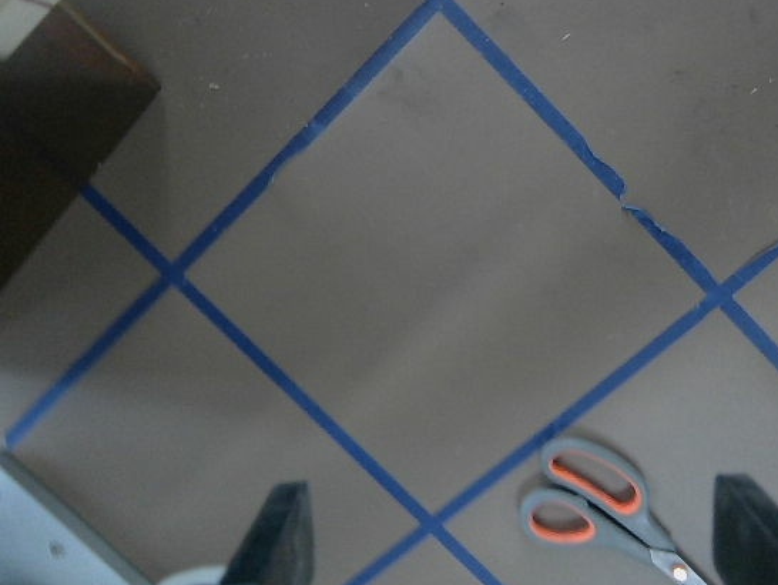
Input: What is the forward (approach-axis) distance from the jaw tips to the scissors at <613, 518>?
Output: 25.6 cm
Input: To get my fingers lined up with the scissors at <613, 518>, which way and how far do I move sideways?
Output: 8.6 cm right
